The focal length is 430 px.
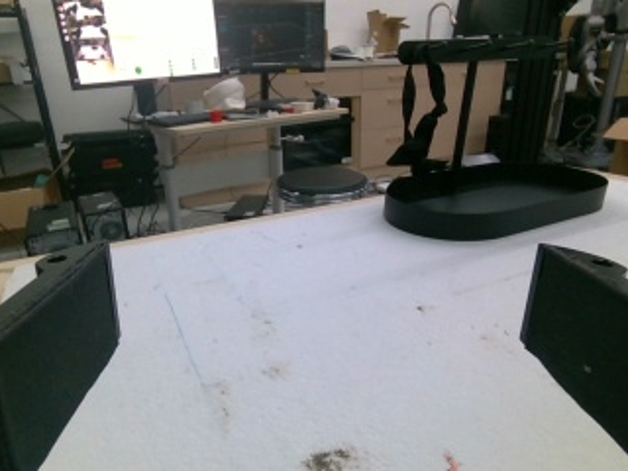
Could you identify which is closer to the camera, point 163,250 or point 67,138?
point 163,250

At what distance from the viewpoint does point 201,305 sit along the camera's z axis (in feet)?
1.099

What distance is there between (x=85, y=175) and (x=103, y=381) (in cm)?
265.8

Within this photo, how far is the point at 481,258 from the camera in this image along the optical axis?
1.350ft

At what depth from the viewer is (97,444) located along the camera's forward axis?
0.680 ft

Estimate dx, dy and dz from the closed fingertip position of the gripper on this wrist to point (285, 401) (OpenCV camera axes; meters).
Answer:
(-0.016, 0.085, 0.124)

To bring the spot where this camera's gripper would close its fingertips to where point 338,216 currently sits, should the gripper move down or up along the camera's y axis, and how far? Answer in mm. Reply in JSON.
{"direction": "up", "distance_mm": 30}

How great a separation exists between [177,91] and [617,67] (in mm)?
3142

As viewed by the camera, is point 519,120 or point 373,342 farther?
point 519,120

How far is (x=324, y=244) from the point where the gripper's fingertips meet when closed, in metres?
0.336

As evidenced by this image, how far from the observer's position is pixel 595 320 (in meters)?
0.079

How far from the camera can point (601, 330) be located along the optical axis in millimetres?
78

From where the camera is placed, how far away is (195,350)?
28.1 centimetres

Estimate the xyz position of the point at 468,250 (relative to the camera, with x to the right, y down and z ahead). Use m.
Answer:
(0.149, 0.014, 0.431)

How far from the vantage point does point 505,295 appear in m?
0.346

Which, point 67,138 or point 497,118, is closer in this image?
point 67,138

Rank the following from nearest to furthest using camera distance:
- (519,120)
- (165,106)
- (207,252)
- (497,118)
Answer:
(207,252), (519,120), (165,106), (497,118)

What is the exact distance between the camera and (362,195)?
1.430 m

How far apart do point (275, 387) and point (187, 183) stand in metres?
1.765

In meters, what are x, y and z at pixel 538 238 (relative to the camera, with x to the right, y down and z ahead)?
(0.229, 0.003, 0.456)

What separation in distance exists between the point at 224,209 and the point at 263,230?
2.202 metres

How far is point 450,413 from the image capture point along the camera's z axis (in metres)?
0.232

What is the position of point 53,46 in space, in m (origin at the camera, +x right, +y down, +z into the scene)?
(-1.598, -1.167, 2.473)

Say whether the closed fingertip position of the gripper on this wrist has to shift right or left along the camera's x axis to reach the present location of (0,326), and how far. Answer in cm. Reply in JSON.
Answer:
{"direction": "left", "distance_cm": 4.3}

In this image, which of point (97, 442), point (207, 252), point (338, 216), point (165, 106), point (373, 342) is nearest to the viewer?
point (97, 442)

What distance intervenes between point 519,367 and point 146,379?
8.88 inches

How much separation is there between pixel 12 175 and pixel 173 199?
1.432 m
